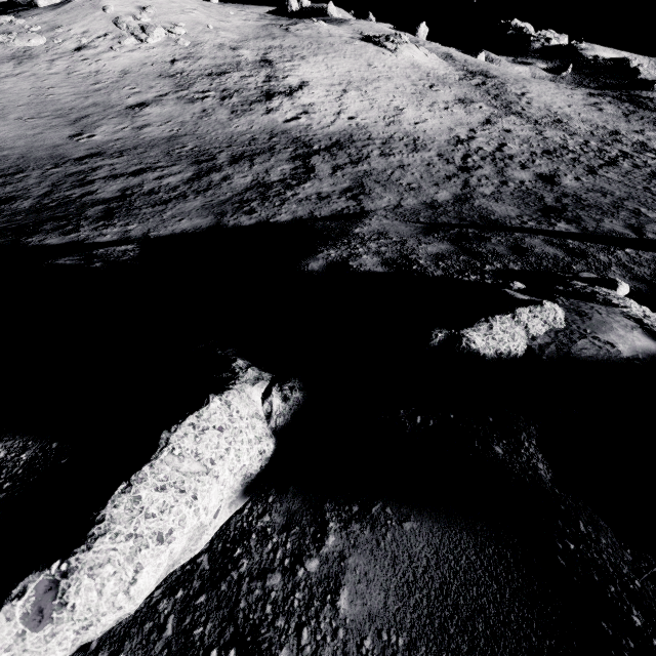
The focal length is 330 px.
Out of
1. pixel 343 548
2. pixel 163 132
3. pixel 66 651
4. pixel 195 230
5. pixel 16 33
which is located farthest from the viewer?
pixel 16 33

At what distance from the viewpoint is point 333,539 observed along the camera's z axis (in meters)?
1.43

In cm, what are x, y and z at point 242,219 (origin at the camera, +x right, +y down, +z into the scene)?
(-221, -279, 845)

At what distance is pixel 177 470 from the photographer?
3.37ft

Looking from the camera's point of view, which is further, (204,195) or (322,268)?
(204,195)

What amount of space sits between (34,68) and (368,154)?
2054cm

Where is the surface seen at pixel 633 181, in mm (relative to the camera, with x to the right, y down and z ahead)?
(11959, -5709, 12820)

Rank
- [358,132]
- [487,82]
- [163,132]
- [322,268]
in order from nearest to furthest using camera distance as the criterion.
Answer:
[322,268], [163,132], [358,132], [487,82]

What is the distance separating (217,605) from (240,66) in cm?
2965

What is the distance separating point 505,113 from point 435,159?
15.7 m

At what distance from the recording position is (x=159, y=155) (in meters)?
12.5

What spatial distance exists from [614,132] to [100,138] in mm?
31345

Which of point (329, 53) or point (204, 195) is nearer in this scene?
point (204, 195)

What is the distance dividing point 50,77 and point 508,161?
24632 millimetres

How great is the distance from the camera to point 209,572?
1292 mm

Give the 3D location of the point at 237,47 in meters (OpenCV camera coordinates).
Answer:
(-7.11, -21.97, 25.70)

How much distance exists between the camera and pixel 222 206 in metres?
9.15

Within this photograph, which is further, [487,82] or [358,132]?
[487,82]

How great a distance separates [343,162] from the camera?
13.2 metres

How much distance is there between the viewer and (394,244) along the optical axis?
249 inches

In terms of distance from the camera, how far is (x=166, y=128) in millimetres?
14961

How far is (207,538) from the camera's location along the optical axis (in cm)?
114

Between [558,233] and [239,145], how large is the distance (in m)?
12.4
